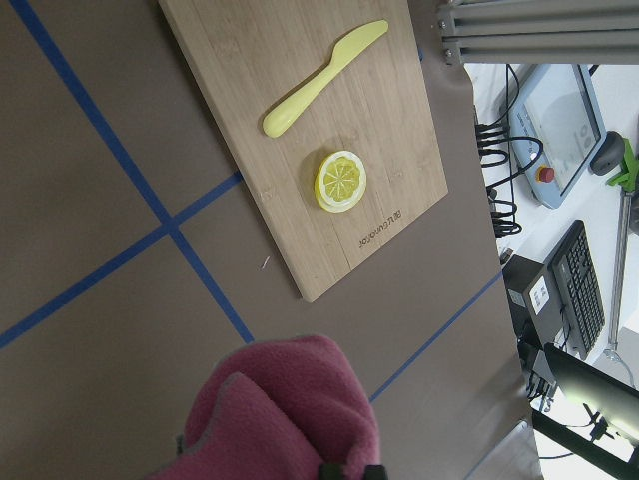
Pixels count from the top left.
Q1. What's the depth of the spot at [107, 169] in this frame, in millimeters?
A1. About 377 mm from the camera.

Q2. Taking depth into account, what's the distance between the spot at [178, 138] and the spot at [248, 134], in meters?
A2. roughly 0.061 m

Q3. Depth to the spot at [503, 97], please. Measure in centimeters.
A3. 79.6 cm or so.

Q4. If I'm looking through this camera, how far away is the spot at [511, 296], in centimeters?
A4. I'd say 94.1 cm.

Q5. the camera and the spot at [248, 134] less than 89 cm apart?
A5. yes

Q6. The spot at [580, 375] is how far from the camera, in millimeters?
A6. Close to 865 mm.

